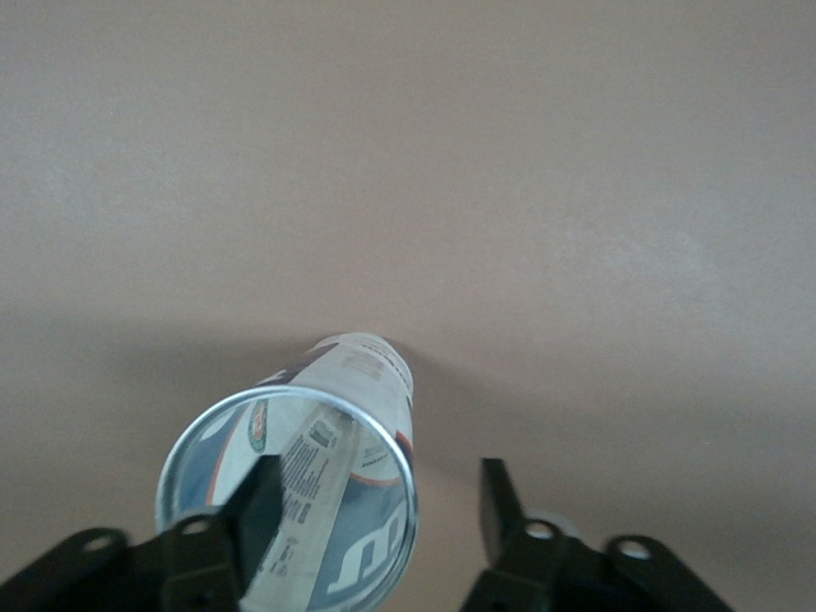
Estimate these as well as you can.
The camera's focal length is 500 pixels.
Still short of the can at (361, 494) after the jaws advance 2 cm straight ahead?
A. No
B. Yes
B
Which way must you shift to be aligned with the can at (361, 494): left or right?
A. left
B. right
A
